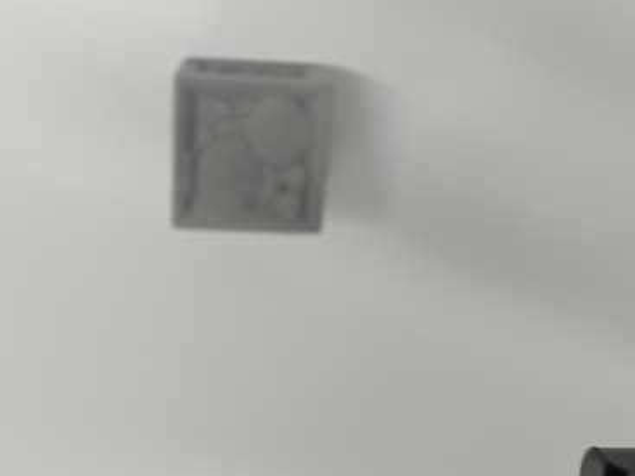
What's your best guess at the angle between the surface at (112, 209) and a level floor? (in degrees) 0
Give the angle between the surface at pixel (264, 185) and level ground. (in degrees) 1
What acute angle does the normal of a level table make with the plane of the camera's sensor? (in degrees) 73
